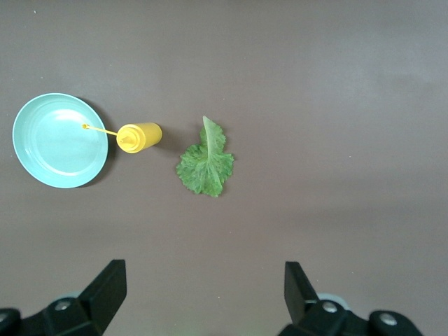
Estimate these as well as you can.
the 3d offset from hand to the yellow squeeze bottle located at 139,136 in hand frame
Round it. 13 centimetres left; 8 centimetres up; 29 centimetres forward
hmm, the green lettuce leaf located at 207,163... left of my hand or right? left
